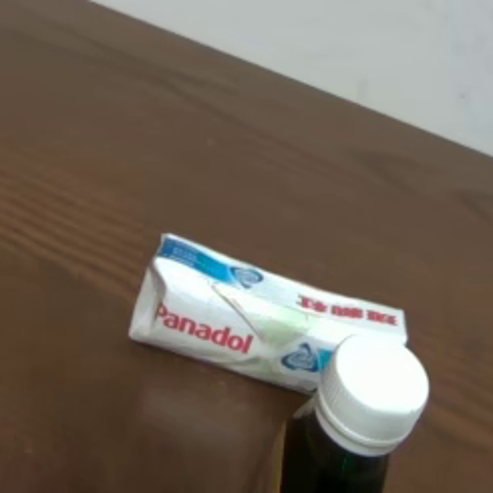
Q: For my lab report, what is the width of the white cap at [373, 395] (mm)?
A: ~28 millimetres
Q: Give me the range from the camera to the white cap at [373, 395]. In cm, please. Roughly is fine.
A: ~18 centimetres
